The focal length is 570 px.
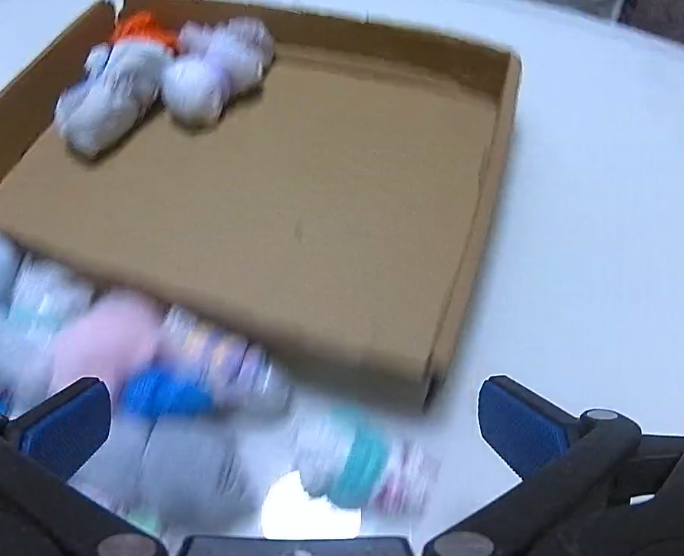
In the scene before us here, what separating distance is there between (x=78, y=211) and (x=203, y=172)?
78mm

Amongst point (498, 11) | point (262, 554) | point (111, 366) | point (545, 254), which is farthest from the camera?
point (498, 11)

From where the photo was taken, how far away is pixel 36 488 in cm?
6.4

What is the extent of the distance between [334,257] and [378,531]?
5.27 inches

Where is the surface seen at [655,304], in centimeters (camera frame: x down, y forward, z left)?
(1.5, 26.6, -16.4)

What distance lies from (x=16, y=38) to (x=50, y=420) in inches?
18.93

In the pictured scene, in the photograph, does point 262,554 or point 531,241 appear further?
point 531,241

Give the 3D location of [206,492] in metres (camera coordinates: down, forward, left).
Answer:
(0.082, 0.202, 0.050)

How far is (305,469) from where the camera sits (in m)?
0.204

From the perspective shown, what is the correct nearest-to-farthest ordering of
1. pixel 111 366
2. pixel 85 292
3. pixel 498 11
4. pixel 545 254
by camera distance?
pixel 111 366 < pixel 85 292 < pixel 545 254 < pixel 498 11

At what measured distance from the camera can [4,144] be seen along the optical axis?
328 millimetres

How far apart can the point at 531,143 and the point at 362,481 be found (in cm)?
22.7

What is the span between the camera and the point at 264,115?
0.343 metres

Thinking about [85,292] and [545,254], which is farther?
[545,254]

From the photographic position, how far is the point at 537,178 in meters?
0.312

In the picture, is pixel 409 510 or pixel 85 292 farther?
pixel 85 292

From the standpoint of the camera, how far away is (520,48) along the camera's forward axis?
0.380 metres

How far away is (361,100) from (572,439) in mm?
292

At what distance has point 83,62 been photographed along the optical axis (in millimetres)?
371

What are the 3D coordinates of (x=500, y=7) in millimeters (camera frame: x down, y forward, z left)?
(-217, 412, -132)

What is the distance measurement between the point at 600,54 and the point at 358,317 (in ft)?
0.951

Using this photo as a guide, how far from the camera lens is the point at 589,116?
0.340 metres

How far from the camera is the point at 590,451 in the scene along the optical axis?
0.081m
